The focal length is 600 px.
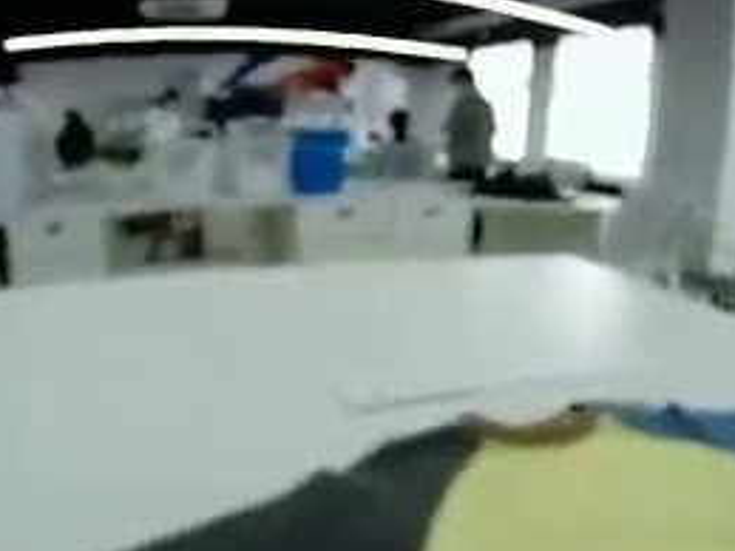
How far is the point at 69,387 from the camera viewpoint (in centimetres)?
55.4

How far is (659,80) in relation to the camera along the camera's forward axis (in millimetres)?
4236

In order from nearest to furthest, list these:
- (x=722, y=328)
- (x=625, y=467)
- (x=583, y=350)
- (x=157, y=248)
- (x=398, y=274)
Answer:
(x=625, y=467) → (x=583, y=350) → (x=722, y=328) → (x=398, y=274) → (x=157, y=248)

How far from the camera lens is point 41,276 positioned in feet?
6.79

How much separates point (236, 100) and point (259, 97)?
229 millimetres

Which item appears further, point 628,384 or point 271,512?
point 628,384

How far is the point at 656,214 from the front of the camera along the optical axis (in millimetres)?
2624

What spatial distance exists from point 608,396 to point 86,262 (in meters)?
2.07

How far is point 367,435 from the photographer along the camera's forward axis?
0.48 metres

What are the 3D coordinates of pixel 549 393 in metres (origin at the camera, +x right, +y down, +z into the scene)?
(0.178, 0.115, 0.567)

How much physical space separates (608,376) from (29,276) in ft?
6.96

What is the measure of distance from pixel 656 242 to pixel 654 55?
270.8 cm

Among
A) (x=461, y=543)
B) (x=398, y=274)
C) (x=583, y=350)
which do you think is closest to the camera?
(x=461, y=543)

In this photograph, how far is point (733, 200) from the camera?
12.439 ft

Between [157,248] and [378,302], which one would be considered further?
[157,248]

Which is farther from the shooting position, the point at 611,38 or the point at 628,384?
the point at 611,38

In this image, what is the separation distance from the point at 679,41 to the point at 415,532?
4.83m

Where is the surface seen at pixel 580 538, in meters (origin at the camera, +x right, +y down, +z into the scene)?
(0.129, 0.161, 0.330)

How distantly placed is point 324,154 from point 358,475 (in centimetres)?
228.1

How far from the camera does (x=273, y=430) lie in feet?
1.59

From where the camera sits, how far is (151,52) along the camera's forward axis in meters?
5.90

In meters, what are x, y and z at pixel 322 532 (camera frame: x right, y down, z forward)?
(-0.031, 0.155, 0.345)

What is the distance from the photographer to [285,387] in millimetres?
569
